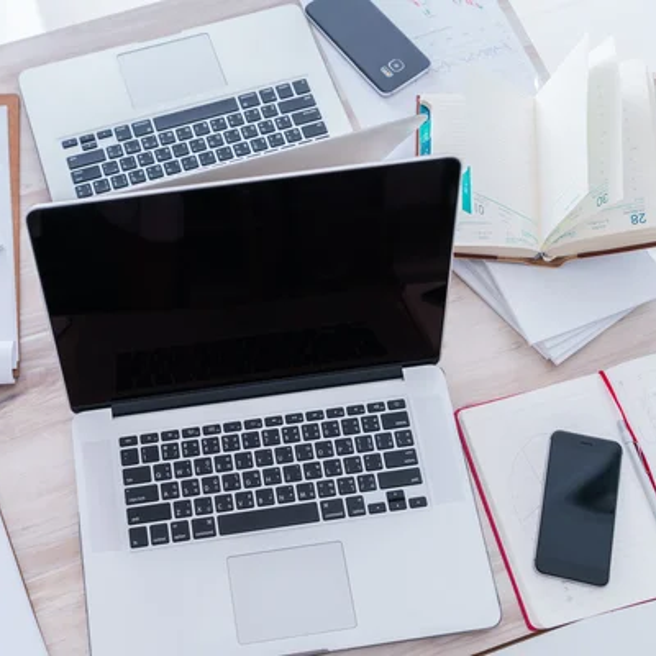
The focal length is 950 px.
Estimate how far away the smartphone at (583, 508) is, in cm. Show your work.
Edges: (588, 435), (571, 581)
Real span parallel to the image plane ≈ 15.2 cm
Span in the image = sqrt((588 - 571)^2 + (581 - 435)^2) = 147 px
Depth = focal length * real span / span in the image = 950 * 15.2 / 147 = 98.2 cm
